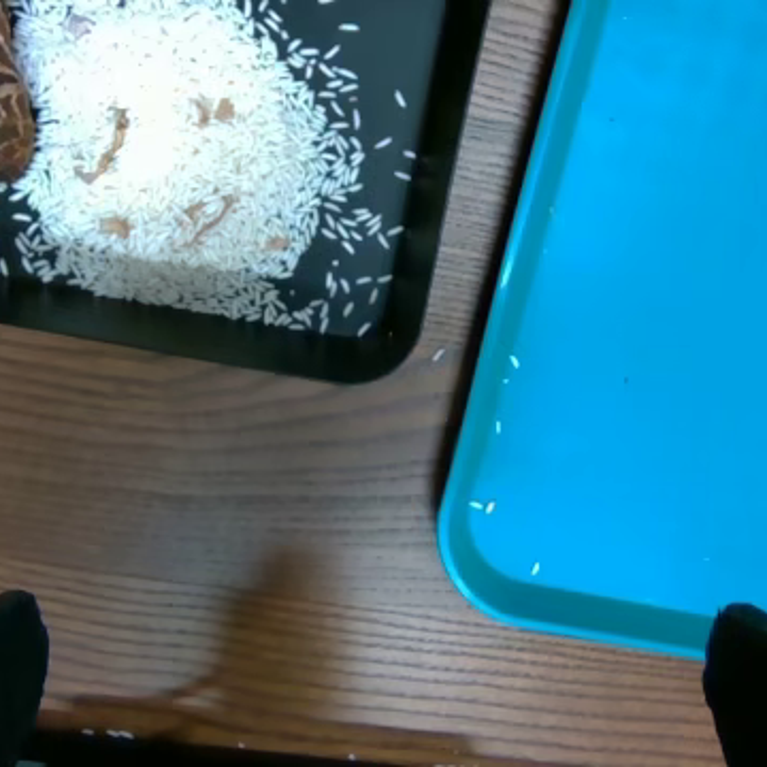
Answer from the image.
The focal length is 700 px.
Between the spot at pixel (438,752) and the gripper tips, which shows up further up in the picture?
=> The gripper tips
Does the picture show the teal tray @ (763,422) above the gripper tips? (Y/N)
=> Y
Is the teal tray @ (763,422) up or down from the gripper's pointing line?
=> Down
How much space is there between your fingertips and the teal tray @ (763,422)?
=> Roughly 26.0 cm
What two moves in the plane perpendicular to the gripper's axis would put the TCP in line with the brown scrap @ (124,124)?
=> Left: 9.1 cm, up: 4.7 cm
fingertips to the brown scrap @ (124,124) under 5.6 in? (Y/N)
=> N
